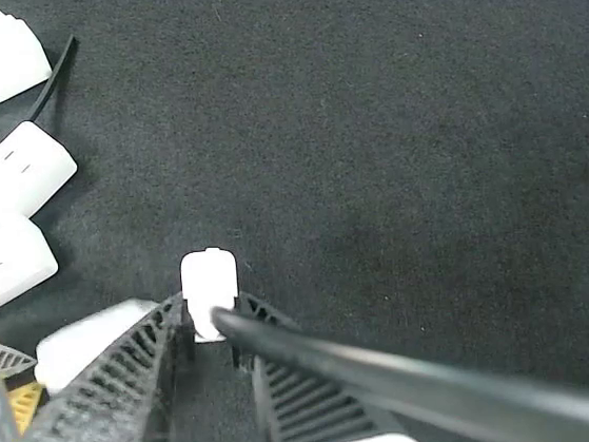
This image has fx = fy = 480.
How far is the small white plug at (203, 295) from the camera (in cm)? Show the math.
Physical span ≈ 1.6 cm
Edges: (182, 298), (238, 292)
Span in pixels = √((238 − 182)² + (298 − 292)²) = 56 px
Distance from the camera = focal length × physical span ÷ span in pixels = 480 × 1.6 ÷ 56 = 13.7 cm
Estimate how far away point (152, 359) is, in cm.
10.5
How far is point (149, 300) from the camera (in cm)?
21.7
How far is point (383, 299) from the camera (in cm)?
20.7
